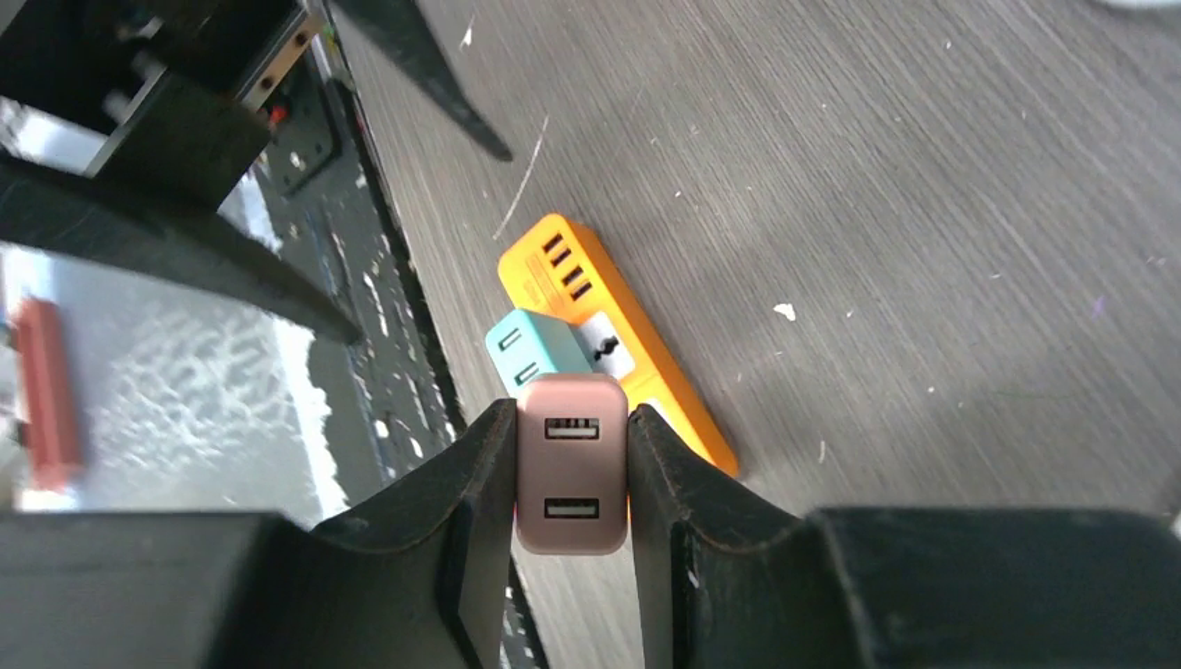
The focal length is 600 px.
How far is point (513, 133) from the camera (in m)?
0.369
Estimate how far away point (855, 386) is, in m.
0.259
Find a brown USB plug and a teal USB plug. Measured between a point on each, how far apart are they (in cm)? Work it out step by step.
Brown USB plug: at (571, 404), depth ~ 13.4 cm
Teal USB plug: at (531, 342), depth ~ 25.1 cm
Difference in the image plane ~ 2.4 cm
Depth difference = 25.1 - 13.4 = 11.7 cm
Total distance = sqrt(difference in the image plane**2 + depth difference**2) = sqrt(2.4**2 + 11.7**2) = 11.9 cm
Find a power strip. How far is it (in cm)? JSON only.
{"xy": [563, 282], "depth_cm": 30.3}
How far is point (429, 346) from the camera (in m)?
0.388
